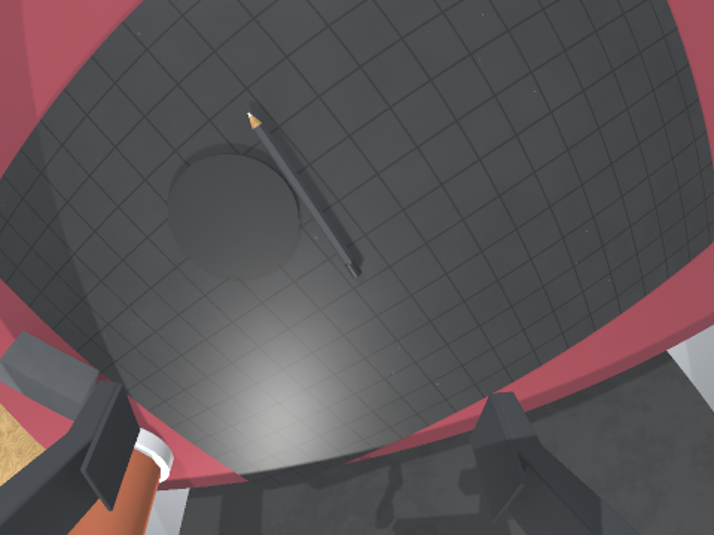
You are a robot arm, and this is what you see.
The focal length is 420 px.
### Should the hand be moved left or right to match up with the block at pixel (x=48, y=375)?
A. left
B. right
A

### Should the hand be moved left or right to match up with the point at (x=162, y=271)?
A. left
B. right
A

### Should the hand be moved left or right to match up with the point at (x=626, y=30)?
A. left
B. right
B

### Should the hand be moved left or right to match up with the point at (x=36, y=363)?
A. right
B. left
B

